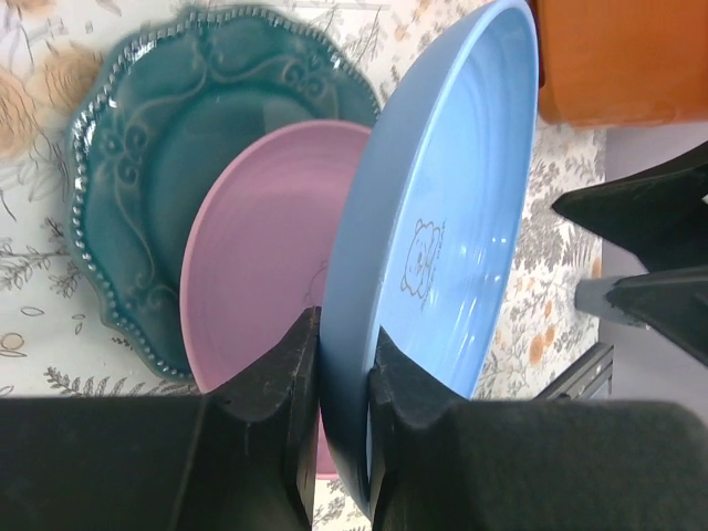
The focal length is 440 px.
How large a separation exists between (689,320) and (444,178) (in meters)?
0.135

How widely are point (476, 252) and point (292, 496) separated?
0.680 feet

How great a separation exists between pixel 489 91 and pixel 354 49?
0.443 feet

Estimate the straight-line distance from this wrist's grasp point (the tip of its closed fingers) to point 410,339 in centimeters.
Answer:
6.6

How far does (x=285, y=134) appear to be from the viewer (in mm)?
215

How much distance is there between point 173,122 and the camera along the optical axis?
0.206 meters

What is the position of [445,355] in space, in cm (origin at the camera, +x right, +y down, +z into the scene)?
(5.5, 4.8, 24.0)

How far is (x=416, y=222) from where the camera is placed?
0.179m

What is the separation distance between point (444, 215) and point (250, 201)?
0.317 feet

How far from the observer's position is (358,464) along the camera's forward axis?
107 mm

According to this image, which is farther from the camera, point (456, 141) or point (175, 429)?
point (456, 141)

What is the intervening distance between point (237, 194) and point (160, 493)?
19.3 cm

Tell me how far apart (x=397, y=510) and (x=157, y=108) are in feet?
0.641

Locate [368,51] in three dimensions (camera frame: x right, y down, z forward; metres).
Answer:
(0.017, -0.153, 0.302)

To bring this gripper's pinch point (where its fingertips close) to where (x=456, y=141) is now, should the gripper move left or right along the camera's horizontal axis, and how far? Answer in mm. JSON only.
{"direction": "right", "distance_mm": 52}

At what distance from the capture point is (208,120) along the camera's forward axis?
8.66 inches

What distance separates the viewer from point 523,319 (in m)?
0.510

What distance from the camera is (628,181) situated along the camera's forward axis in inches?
9.92

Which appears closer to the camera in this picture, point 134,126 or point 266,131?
point 134,126

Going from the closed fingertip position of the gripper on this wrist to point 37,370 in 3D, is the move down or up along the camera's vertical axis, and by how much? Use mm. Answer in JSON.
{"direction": "down", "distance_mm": 26}

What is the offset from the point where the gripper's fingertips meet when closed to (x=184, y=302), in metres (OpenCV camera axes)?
(-0.068, -0.004, 0.036)

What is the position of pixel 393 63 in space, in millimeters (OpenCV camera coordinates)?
(35, -152, 319)

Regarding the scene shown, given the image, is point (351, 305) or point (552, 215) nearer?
point (351, 305)

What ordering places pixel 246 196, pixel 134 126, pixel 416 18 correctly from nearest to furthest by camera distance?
pixel 134 126 < pixel 246 196 < pixel 416 18

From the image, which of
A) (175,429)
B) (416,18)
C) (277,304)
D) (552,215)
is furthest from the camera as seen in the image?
(552,215)

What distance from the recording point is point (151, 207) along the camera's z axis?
0.203 m

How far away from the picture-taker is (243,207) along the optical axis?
21.7cm
